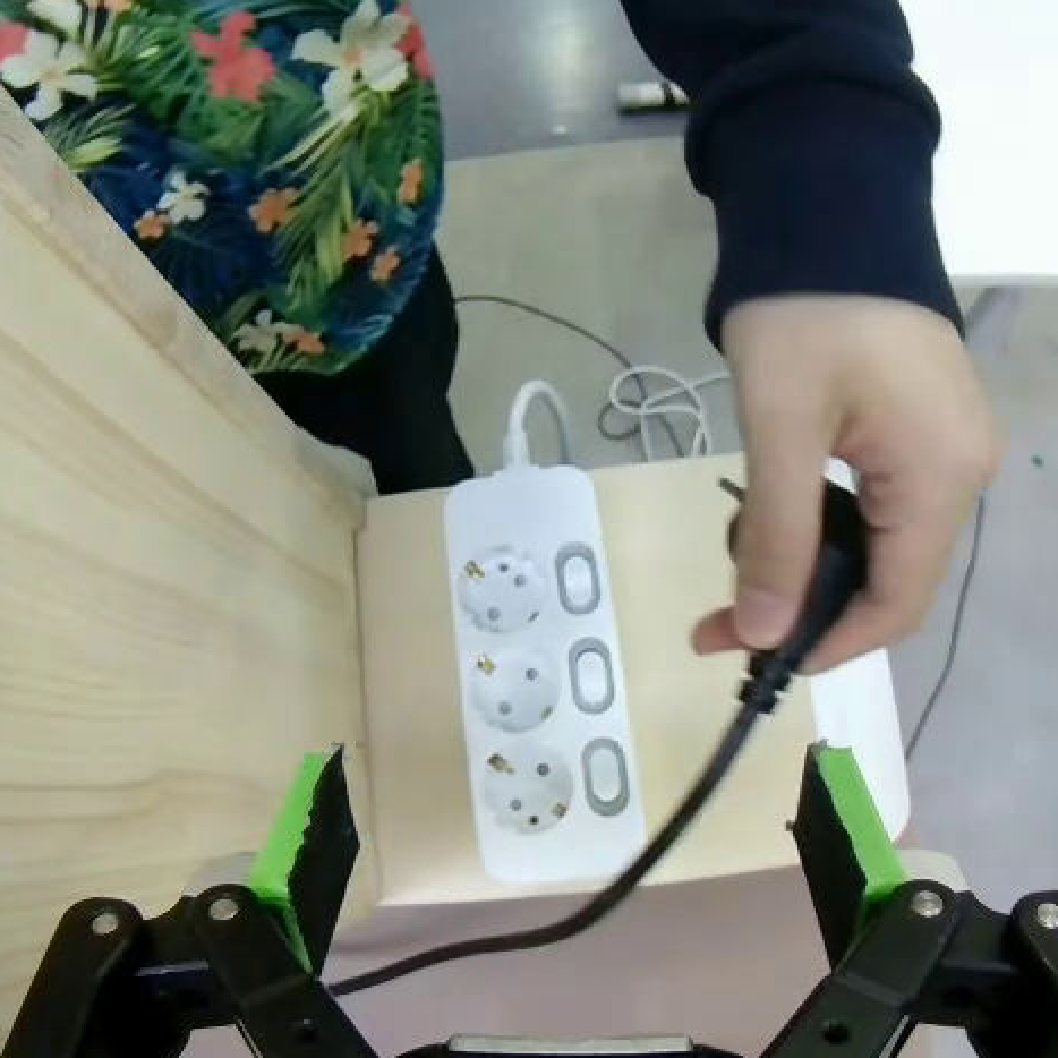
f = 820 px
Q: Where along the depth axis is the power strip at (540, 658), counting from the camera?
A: about 33.9 cm
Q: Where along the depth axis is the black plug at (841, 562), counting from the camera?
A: about 20.6 cm
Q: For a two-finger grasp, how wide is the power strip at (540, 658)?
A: about 6.7 cm
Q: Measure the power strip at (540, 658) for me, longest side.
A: about 18.0 cm
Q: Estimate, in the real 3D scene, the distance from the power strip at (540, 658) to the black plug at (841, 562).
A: about 16.2 cm
